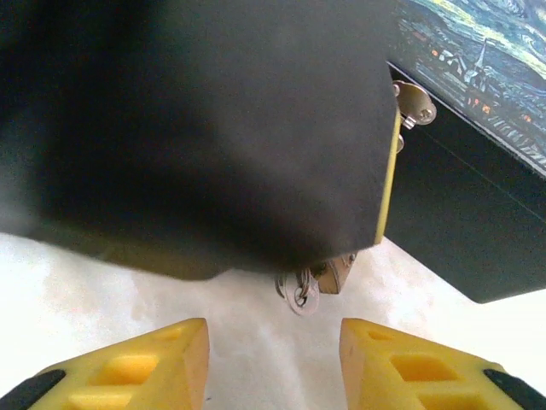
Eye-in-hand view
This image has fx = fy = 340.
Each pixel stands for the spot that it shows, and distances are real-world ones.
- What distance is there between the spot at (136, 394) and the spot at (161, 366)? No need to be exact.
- I get 0.01 m.
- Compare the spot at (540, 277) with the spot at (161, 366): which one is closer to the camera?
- It looks like the spot at (161, 366) is nearer.
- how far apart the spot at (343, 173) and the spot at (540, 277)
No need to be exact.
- Roughly 0.14 m in a straight line.
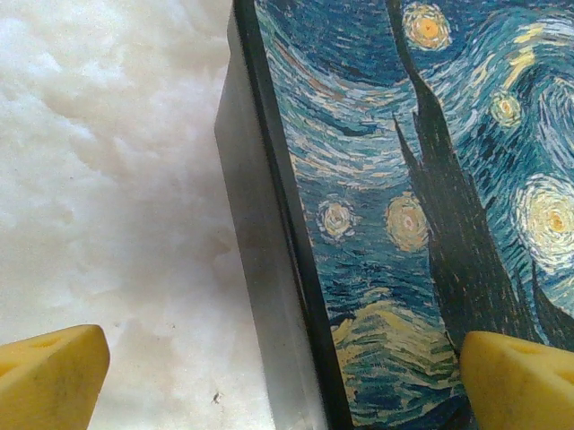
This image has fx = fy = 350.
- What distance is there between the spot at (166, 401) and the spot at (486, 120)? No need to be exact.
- I get 0.16 m.
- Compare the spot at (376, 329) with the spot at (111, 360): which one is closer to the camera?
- It looks like the spot at (376, 329) is nearer.
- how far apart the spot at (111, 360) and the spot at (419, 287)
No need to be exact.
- Roughly 0.13 m in a straight line.
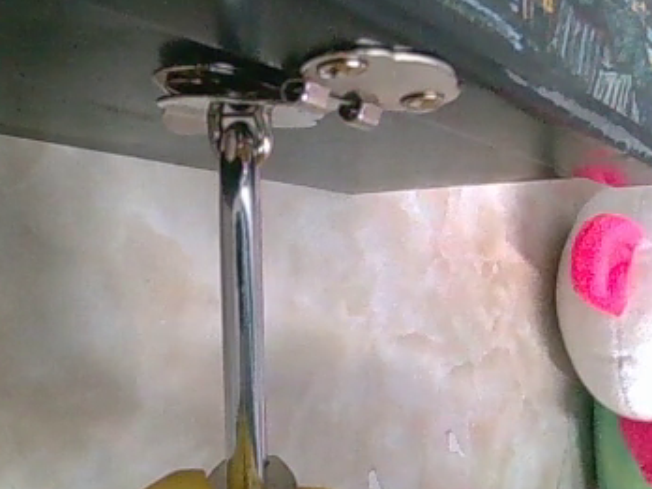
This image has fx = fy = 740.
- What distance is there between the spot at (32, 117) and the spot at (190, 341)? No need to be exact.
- I get 0.07 m.
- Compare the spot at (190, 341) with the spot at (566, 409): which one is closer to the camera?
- It looks like the spot at (190, 341) is nearer.
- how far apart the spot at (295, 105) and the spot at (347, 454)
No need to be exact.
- Roughly 0.15 m in a straight line.
